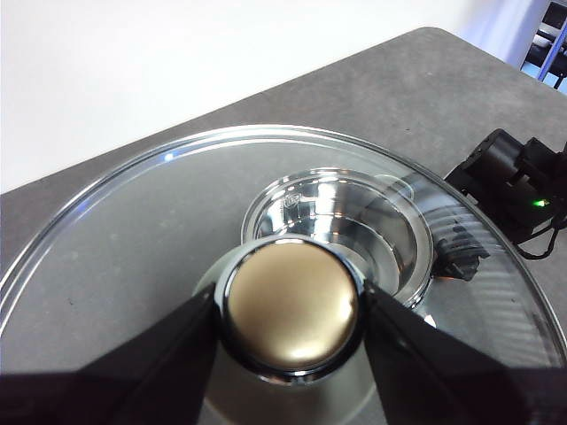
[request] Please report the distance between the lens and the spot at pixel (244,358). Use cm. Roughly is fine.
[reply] 10 centimetres
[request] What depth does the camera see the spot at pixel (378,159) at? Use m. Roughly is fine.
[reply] 0.24 metres
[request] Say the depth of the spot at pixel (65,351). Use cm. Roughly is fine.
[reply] 53 centimetres
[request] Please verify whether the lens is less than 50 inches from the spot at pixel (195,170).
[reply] yes
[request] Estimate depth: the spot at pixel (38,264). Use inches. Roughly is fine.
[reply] 7 inches
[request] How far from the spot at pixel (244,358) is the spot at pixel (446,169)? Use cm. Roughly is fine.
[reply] 73 centimetres
